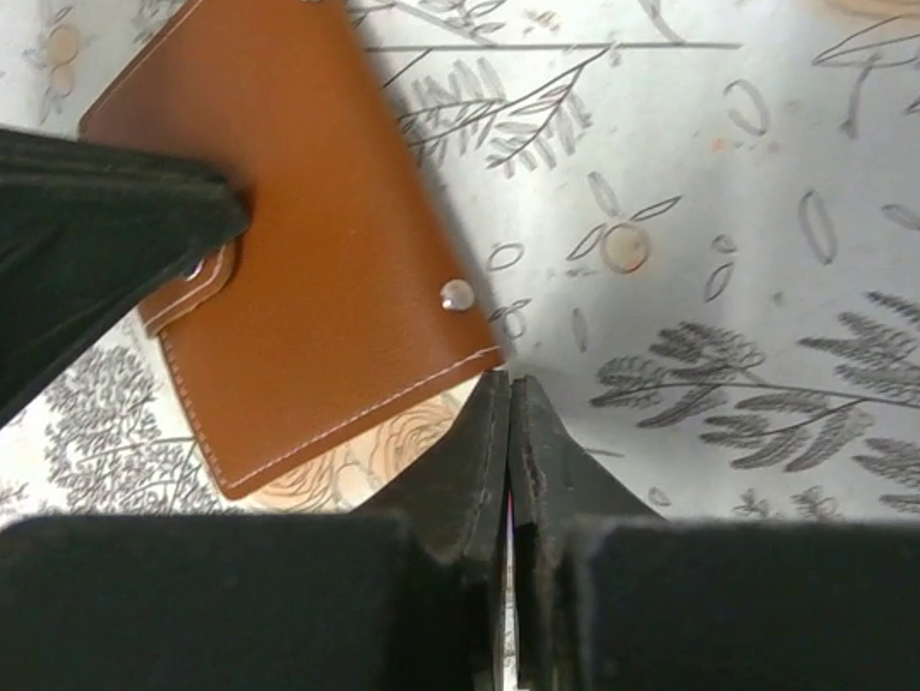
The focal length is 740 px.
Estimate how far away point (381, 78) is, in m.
0.16
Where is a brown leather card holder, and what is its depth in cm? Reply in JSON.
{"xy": [314, 340], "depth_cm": 15.9}
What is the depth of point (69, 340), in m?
0.15
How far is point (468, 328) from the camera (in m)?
0.15
